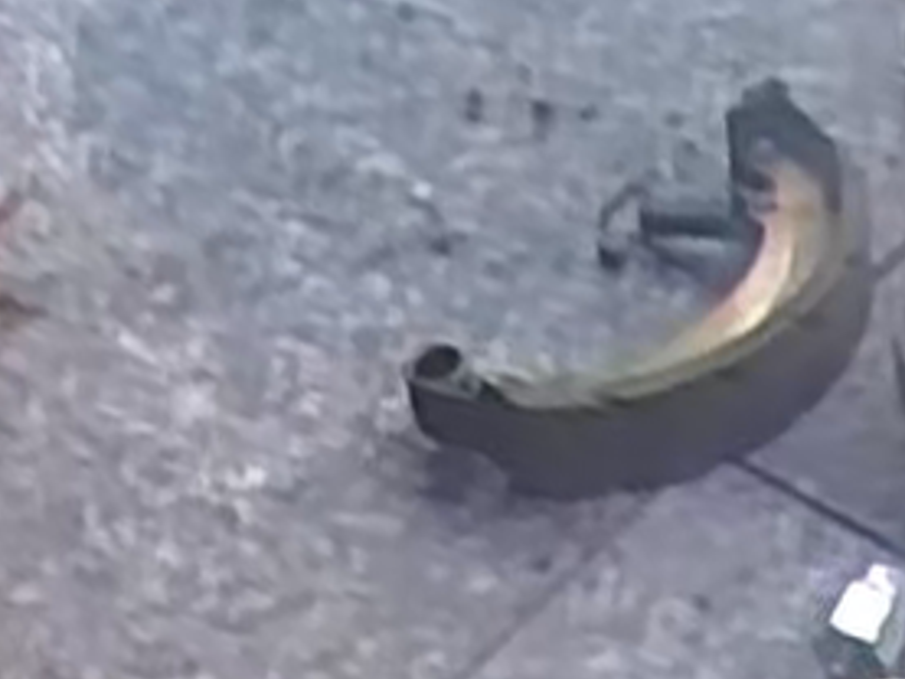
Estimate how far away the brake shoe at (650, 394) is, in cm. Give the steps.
Edges: (439, 445), (829, 133)
Real size parallel to the image plane ≈ 13.0 cm
Apparent size = √((829 - 439)² + (445 - 133)²) = 499 px
Focal length ≈ 2470 px
Distance = focal length · real size / apparent size = 2470 · 13.0 / 499 = 64.3 cm
